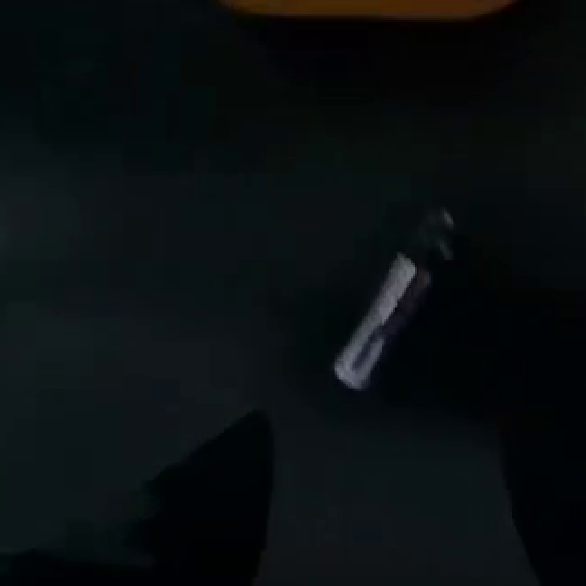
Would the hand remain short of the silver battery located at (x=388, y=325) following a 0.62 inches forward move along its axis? Yes.
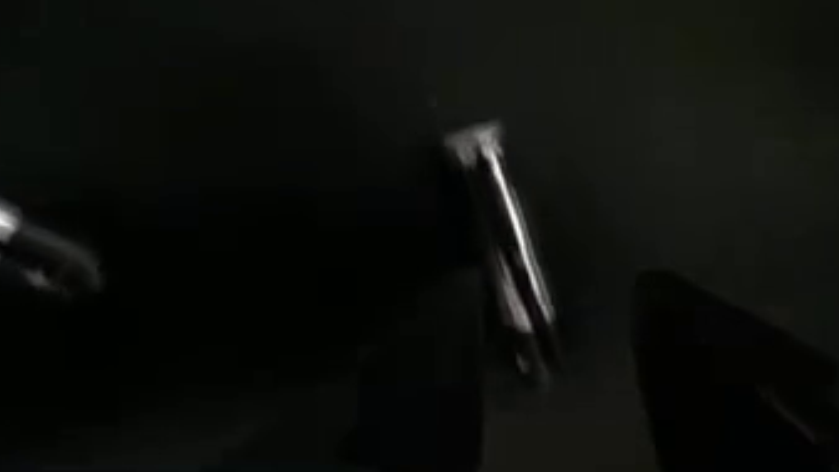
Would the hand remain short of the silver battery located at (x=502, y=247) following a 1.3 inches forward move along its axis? No.
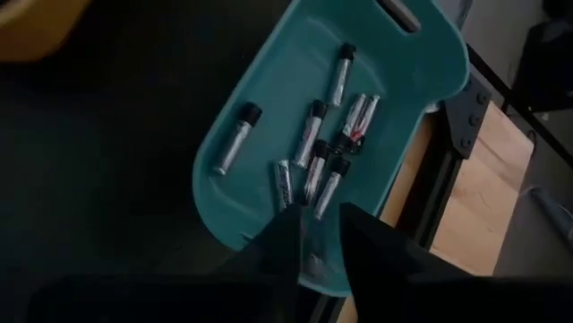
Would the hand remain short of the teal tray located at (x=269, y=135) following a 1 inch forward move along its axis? Yes.
